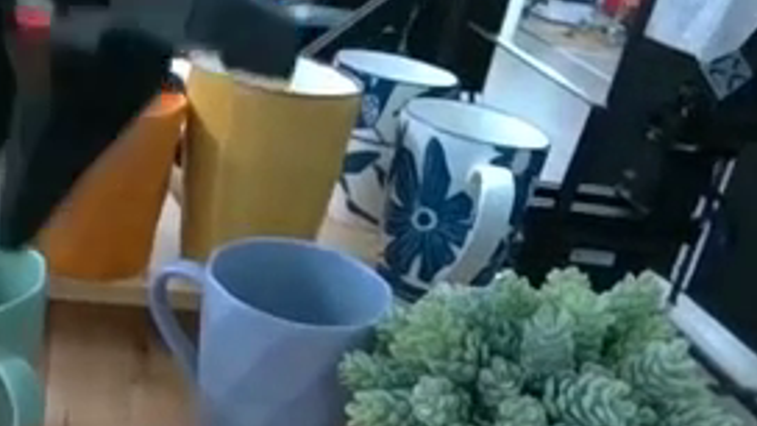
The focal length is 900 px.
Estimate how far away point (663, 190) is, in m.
0.852
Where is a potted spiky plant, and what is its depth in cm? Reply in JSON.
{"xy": [549, 368], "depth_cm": 33.8}
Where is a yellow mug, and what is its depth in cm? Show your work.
Position in the image: (265, 123)
Edges: (185, 158), (340, 158)
Apparent size = 340 − 185 = 155 px
Physical size ≈ 8.4 cm
Distance from the camera = focal length × physical size ÷ apparent size = 900 × 8.4 ÷ 155 = 48.8 cm
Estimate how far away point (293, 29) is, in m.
0.269
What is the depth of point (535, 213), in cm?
84.2
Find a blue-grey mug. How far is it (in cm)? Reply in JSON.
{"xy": [285, 416], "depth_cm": 41.5}
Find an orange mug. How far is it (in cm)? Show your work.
Position in the image: (98, 240)
Edges: (73, 278), (183, 131)
Apparent size = √((183 − 73)² + (278 − 131)²) = 184 px
Physical size ≈ 10.0 cm
Distance from the camera = focal length × physical size ÷ apparent size = 900 × 10.0 ÷ 184 = 48.9 cm
